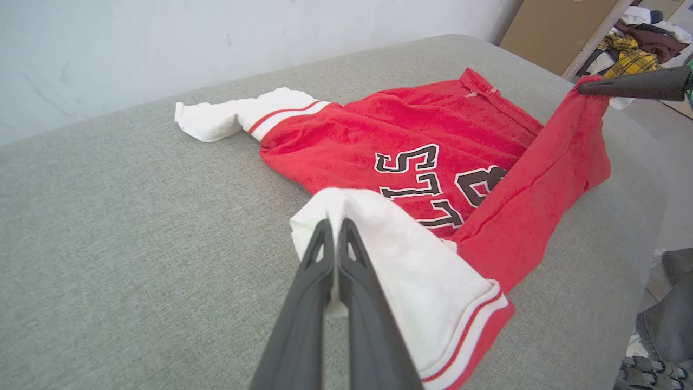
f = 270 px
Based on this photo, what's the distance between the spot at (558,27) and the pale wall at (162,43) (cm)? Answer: 114.0
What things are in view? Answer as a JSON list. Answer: ["red and white garment", "grey surface", "pale wall", "gripper in the foreground", "second gripper at the right", "brown panel", "pile of clothes", "blue-grey fabric"]
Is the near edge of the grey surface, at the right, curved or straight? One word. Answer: Curved
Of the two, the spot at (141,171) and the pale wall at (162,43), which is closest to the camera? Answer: spot at (141,171)
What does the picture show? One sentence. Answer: Two dark grippers hold a red and white garment with black lettering on a grey surface, with a pale wall behind and a pile of clothes off to the right.
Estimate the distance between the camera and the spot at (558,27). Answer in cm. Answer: 85.9
